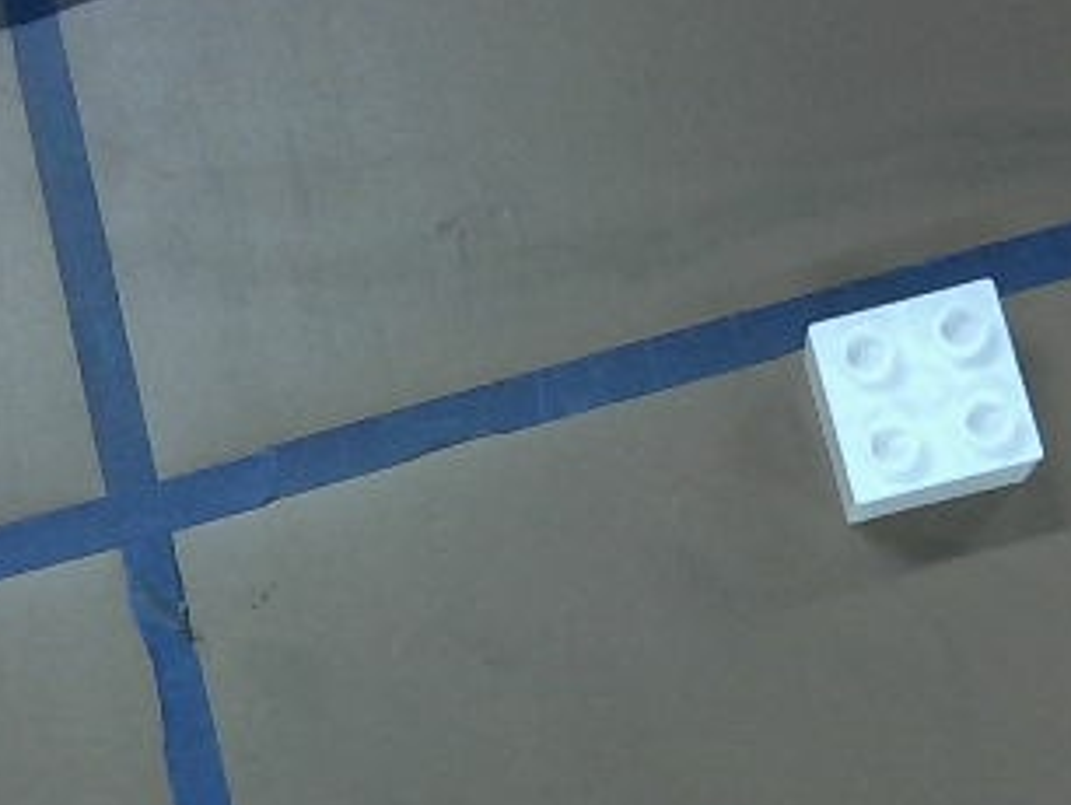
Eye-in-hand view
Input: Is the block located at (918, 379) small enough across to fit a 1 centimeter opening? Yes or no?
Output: no
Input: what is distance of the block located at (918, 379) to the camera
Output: Roughly 269 millimeters.
